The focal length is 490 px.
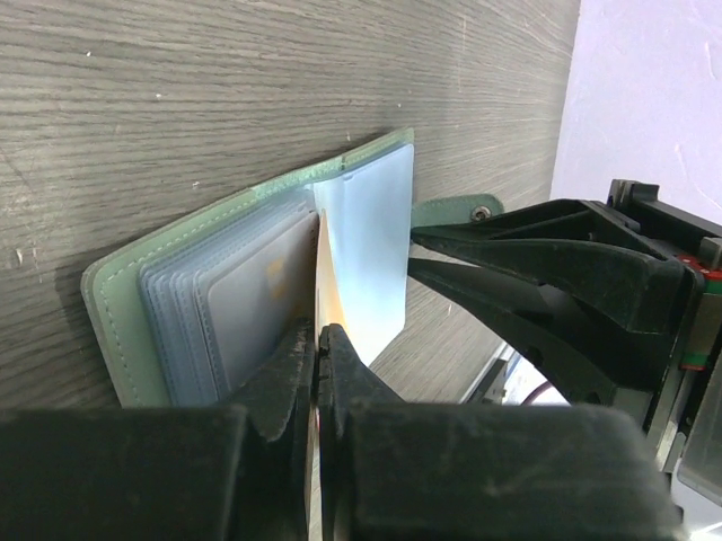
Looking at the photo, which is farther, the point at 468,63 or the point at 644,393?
the point at 468,63

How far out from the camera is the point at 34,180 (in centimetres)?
8.8

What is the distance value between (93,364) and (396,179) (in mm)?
134

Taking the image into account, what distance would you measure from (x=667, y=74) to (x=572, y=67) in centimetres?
9.6

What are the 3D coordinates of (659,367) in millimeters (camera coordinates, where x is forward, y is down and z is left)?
(155, 30, -91)

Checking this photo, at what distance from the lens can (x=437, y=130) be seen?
0.260 meters

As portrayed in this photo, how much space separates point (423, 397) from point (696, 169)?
45.6 centimetres

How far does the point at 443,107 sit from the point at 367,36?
0.294 feet

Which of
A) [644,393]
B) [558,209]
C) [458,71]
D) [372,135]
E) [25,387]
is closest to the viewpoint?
[25,387]

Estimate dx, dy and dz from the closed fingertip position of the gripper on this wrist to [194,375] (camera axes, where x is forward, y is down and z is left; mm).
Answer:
(-33, 7, 26)

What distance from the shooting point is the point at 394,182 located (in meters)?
0.199

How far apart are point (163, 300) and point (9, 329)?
30 millimetres

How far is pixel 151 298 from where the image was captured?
10.7 cm

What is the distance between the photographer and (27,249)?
89mm

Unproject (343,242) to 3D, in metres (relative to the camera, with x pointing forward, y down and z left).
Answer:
(0.173, -0.010, 0.007)

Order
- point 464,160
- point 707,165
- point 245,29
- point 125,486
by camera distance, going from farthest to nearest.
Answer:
point 707,165 > point 464,160 > point 245,29 > point 125,486

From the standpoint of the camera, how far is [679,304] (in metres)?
0.147

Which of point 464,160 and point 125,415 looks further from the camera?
point 464,160

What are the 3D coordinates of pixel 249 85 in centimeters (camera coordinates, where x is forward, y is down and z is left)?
(13.3, -5.2, 3.1)

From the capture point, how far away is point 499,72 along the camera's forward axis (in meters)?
0.341

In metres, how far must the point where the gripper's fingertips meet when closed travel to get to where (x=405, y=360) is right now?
0.146

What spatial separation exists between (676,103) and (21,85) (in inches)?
25.41

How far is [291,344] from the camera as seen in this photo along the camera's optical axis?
119 mm

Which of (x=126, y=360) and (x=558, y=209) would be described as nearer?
(x=126, y=360)

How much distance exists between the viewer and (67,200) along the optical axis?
0.094 metres

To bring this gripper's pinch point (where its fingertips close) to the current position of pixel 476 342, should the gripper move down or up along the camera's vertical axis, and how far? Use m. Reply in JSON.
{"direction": "down", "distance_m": 0.043}

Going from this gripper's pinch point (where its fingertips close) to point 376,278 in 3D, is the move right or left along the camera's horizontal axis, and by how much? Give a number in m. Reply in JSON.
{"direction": "right", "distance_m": 0.020}
